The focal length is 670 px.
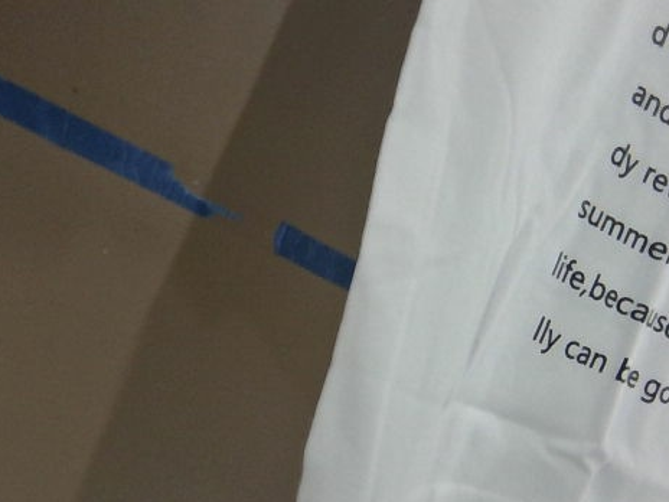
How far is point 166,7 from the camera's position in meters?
0.19

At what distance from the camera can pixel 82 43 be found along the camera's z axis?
0.617ft

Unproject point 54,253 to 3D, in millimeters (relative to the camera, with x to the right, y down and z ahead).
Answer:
(-83, 1, 193)

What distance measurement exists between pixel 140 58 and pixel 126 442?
117 millimetres

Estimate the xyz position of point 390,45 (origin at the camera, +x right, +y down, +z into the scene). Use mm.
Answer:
(18, -66, 217)

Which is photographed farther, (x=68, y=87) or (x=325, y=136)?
(x=325, y=136)

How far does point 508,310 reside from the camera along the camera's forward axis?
0.23 meters

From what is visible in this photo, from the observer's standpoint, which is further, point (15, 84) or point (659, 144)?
point (659, 144)

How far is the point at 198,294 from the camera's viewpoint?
8.18 inches

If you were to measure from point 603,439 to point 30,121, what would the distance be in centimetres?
22.1

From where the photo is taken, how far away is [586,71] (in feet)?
0.74

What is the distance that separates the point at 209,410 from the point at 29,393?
0.180 ft

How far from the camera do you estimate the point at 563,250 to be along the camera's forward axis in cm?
23.8

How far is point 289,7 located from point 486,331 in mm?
124

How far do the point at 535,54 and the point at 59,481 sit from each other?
196 millimetres

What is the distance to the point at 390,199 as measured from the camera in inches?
7.21

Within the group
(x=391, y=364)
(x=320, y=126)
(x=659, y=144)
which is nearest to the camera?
(x=391, y=364)

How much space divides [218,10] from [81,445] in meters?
0.14

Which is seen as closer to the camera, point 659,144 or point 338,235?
point 338,235

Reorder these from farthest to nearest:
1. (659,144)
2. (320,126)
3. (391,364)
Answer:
(659,144)
(320,126)
(391,364)

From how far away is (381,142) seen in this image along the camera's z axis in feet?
0.72

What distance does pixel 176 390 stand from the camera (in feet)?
0.69

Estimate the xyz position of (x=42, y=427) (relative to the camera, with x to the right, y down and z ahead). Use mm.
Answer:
(-88, 53, 198)
